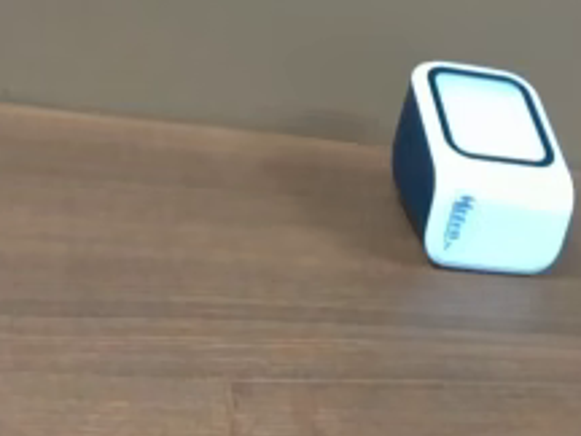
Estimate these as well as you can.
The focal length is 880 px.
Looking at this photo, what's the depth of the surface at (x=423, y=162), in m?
0.526

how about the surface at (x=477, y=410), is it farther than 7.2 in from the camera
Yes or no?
yes

